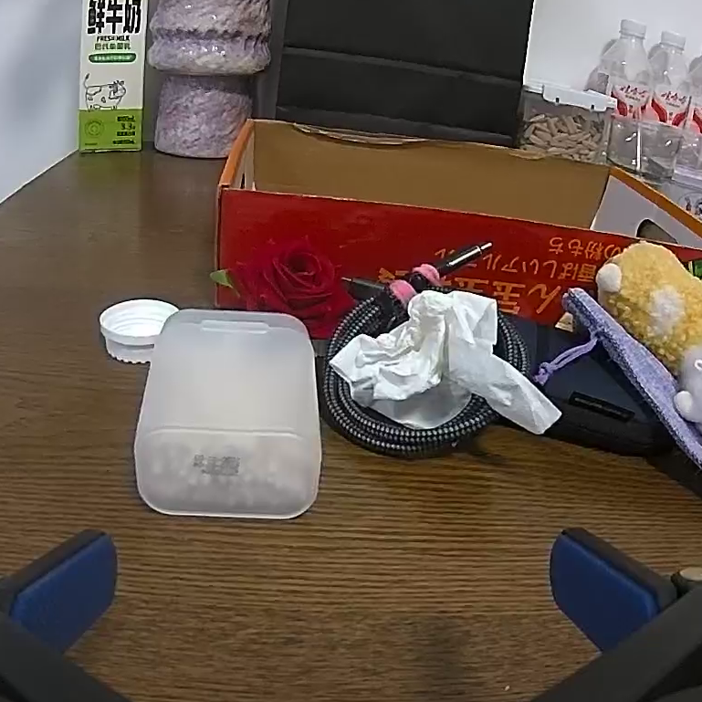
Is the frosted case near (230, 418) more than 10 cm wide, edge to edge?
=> Nope
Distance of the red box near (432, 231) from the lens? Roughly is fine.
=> About 36 cm
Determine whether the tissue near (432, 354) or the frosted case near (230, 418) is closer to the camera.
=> The frosted case
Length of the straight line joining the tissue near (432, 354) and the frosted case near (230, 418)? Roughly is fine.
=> About 9 cm
